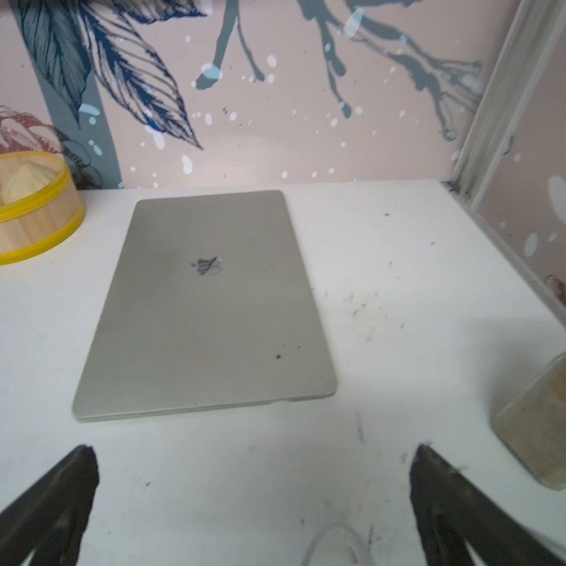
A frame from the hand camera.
Prompt: what's the side-to-side gap from the fingers to the silver laptop @ (208, 337)
A: 3.9 cm to the left
B: 3.9 cm to the right
Response: A

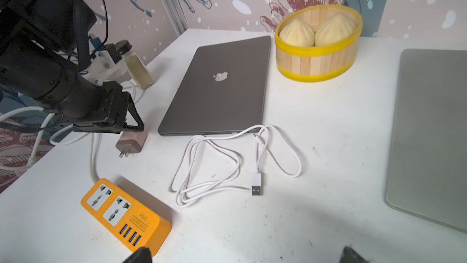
Prompt: what's the side-to-side gap from the fingers to the orange power strip
A: 14.6 cm to the right
B: 14.6 cm to the left
Response: B

